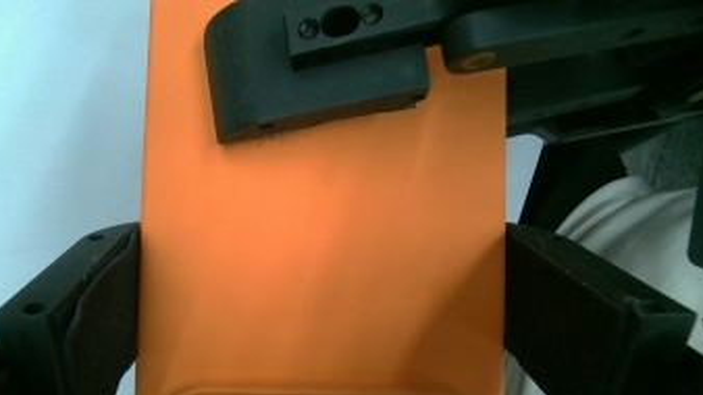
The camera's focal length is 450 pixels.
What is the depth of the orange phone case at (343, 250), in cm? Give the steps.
Real size: about 7.4 cm
Edges: (144, 249), (502, 252)
Size in pixels = sqrt((502 - 144)^2 + (252 - 249)^2) = 358 px
Depth = focal length * real size / size in pixels = 450 * 7.4 / 358 = 9.3 cm
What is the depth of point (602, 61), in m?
0.103
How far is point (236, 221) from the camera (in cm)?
9.2
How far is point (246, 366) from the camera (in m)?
0.093
